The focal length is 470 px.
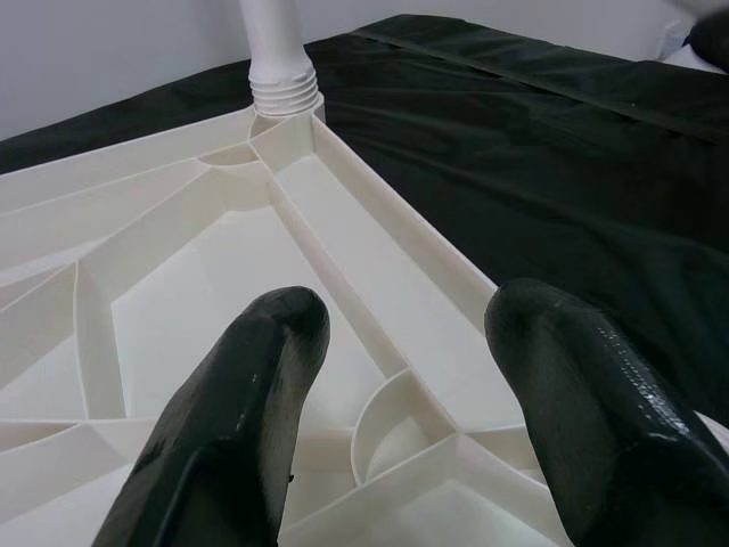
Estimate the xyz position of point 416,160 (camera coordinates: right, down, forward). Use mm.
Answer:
(33, -78, 326)

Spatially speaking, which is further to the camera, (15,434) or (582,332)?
(15,434)

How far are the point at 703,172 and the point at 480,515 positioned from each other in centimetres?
26.8

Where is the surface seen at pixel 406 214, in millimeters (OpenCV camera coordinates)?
(19, -28, 234)

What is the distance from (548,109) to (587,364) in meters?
0.35

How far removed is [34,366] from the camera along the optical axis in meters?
0.21

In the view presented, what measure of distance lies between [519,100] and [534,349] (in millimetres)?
352

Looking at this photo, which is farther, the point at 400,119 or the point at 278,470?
the point at 400,119

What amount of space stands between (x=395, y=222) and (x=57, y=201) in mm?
190

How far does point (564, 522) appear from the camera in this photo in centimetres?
7.2

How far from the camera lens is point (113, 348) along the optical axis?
21.3cm

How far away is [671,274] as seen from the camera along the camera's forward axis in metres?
0.23

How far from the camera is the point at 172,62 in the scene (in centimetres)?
43.5

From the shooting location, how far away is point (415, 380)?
0.554 feet

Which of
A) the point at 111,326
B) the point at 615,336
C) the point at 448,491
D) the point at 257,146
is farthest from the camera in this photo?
the point at 257,146

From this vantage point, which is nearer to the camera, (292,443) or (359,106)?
(292,443)

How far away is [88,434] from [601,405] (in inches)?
6.68

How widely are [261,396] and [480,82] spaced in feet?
1.36

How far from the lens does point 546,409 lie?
0.08m

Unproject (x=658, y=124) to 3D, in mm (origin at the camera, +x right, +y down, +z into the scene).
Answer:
(211, -106, 336)

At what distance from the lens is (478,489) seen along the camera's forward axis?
143 millimetres

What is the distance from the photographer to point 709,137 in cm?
31.8

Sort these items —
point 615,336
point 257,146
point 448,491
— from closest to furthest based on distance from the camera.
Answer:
1. point 615,336
2. point 448,491
3. point 257,146
